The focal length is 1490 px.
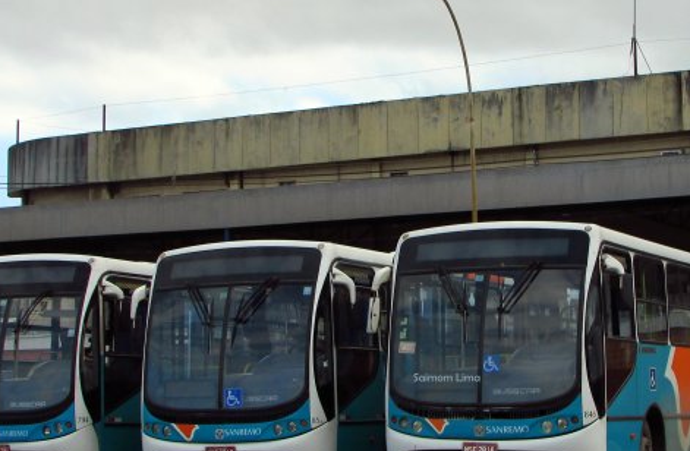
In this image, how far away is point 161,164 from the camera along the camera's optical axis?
168 feet

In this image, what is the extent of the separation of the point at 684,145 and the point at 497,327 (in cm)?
3078

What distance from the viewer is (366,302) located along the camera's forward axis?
18226 millimetres

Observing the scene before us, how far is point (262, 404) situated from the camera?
648 inches

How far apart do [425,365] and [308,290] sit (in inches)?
76.9

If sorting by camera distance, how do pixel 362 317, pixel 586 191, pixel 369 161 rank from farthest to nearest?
pixel 369 161, pixel 586 191, pixel 362 317

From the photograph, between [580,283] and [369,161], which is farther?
[369,161]

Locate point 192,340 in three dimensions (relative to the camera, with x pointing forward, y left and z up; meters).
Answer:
(17.05, 1.74, -1.32)

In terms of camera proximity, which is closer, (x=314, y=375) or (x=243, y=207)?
(x=314, y=375)

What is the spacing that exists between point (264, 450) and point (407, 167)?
32.1m

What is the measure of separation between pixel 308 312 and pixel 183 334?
1.51m

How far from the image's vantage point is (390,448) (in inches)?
613

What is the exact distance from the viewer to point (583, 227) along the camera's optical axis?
1550 centimetres

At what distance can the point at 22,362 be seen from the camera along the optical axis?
18.1m

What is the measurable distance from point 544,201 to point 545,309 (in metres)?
17.7

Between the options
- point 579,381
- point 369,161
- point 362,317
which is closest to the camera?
point 579,381

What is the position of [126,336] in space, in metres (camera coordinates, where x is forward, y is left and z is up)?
(19.07, 2.79, -1.42)

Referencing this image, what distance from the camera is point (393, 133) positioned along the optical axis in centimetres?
4779

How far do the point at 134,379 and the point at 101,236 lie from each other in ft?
64.1

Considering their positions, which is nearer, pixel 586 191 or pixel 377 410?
pixel 377 410

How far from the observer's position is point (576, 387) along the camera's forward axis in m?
14.8

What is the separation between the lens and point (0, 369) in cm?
1806

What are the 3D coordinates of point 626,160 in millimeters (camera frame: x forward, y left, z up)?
(32063, -6072, 1408)
